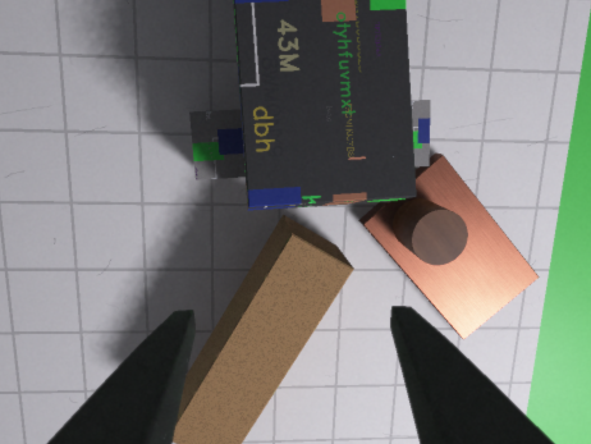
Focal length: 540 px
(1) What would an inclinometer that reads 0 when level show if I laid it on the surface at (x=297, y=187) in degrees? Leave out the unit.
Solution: 12
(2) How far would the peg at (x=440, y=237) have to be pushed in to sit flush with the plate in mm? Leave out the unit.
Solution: 35
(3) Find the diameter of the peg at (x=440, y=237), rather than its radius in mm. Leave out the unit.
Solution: 30
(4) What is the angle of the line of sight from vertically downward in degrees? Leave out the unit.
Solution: 13
